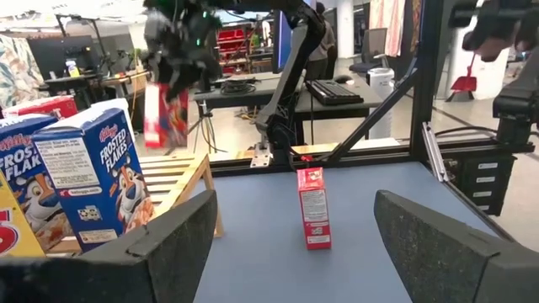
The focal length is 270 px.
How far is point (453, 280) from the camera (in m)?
0.07
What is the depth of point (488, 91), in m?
3.58
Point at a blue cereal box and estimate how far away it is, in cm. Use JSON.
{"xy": [85, 146], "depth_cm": 21.0}
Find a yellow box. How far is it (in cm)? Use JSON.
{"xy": [19, 244], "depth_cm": 17.4}
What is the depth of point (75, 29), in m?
4.39
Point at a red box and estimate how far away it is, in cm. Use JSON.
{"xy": [312, 188], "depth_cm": 41.0}
